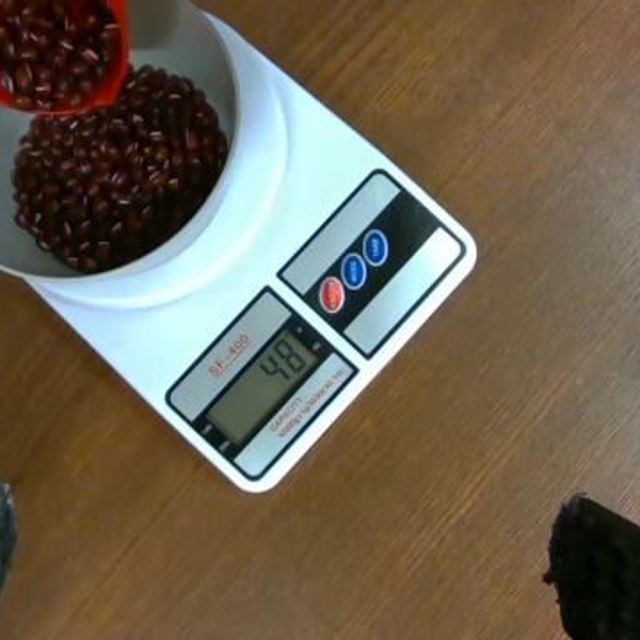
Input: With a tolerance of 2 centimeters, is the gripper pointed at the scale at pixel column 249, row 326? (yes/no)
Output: no
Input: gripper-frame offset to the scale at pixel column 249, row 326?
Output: left 1.8 centimeters, down 4.2 centimeters, forward 15.7 centimeters
